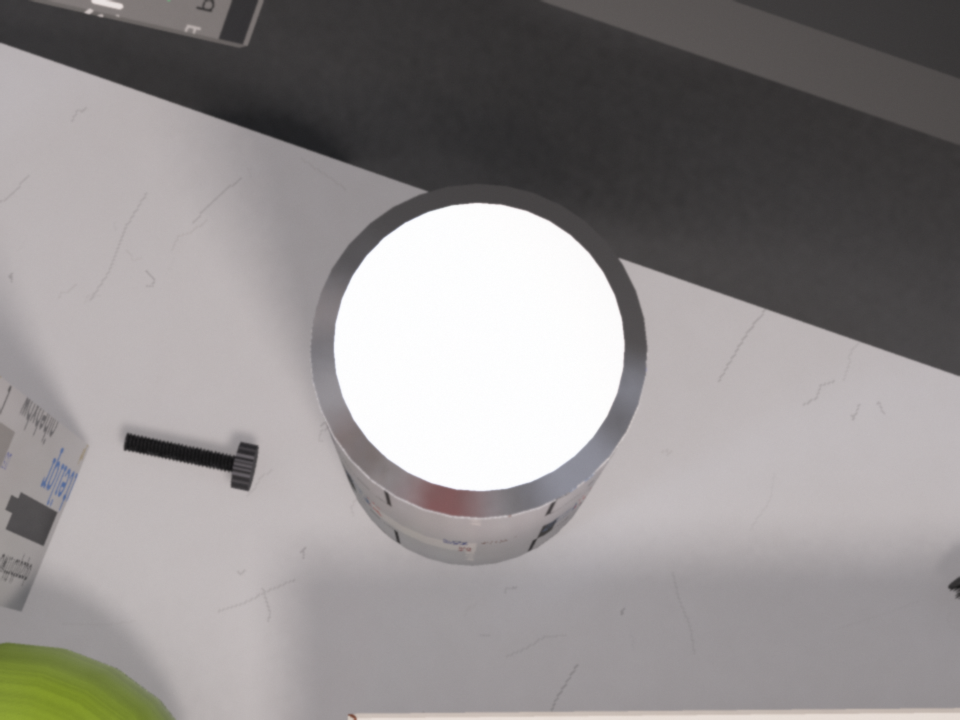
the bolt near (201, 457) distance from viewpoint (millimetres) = 540
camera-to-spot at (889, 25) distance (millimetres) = 557
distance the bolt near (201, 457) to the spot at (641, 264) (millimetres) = 99
